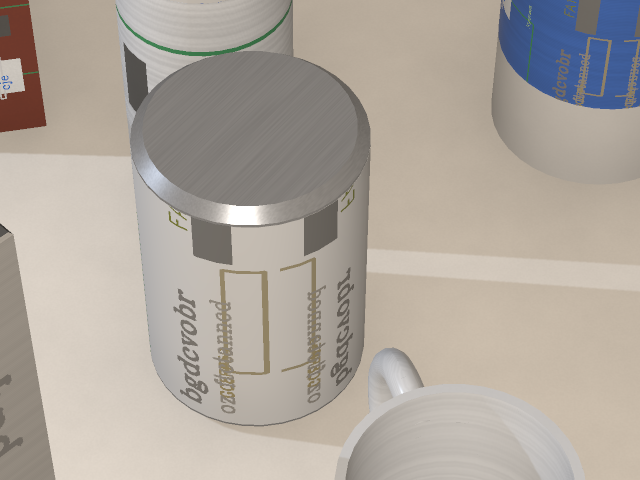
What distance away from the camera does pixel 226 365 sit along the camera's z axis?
2.104 ft

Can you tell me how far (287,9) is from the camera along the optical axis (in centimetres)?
66.7

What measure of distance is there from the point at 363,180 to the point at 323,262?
2.8 cm

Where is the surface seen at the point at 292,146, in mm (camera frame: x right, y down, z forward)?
(-8, -28, 603)

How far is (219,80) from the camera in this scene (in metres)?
0.622

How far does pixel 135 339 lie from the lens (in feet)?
2.277

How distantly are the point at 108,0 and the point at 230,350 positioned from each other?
0.739ft

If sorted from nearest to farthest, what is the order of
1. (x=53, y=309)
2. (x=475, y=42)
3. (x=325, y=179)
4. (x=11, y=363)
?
1. (x=11, y=363)
2. (x=325, y=179)
3. (x=53, y=309)
4. (x=475, y=42)

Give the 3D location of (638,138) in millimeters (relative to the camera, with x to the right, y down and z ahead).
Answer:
(116, -37, 727)

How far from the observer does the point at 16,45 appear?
0.726 m

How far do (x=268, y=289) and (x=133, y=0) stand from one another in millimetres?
110

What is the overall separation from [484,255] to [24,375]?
260 millimetres

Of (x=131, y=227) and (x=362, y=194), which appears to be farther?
(x=131, y=227)

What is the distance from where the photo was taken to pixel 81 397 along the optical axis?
678mm

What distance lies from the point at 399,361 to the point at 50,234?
0.601 feet

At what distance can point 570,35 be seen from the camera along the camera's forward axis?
691 mm

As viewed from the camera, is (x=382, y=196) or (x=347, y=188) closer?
(x=347, y=188)

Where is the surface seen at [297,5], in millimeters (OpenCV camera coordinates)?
(-9, -95, 806)

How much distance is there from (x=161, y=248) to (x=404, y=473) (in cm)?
10.2

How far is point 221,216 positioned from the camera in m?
0.588

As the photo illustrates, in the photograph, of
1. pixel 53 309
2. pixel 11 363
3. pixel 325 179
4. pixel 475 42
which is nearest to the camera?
pixel 11 363

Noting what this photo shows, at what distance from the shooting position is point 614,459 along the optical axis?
66.2 cm
